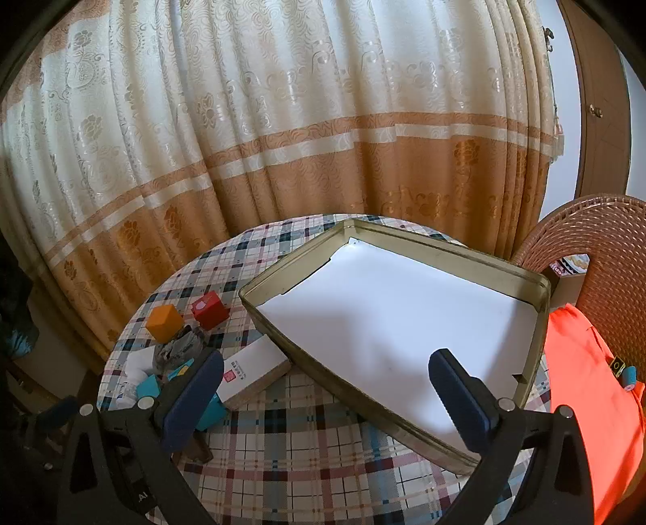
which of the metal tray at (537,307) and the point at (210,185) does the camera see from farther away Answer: the point at (210,185)
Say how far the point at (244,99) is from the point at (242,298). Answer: approximately 395 mm
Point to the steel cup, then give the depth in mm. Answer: I don't see a steel cup.
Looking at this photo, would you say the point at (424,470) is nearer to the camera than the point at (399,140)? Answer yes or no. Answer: yes
